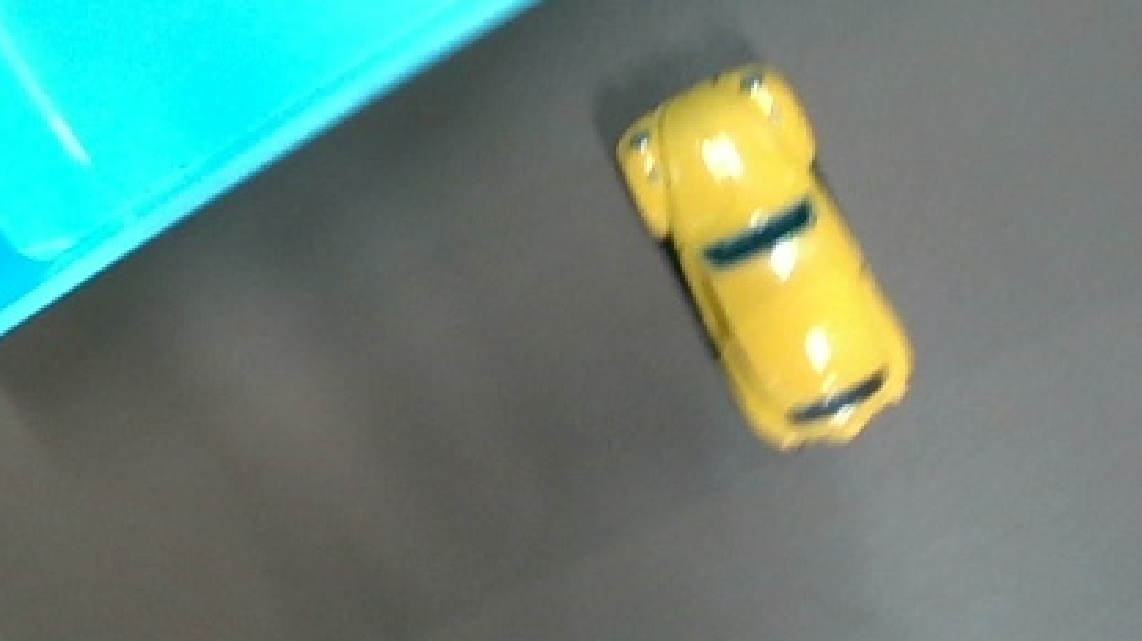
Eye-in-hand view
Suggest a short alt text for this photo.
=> Yellow toy car beside a turquoise object
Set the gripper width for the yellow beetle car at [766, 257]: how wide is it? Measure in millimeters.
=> around 42 mm
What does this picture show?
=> A small yellow toy car with dark windows sits on a plain grey-brown surface, with part of a bright turquoise object in the upper left corner.
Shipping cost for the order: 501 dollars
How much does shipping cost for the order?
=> 501 dollars
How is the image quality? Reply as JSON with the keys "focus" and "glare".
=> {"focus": "somewhat blurry", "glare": "bright reflections on shiny surfaces"}
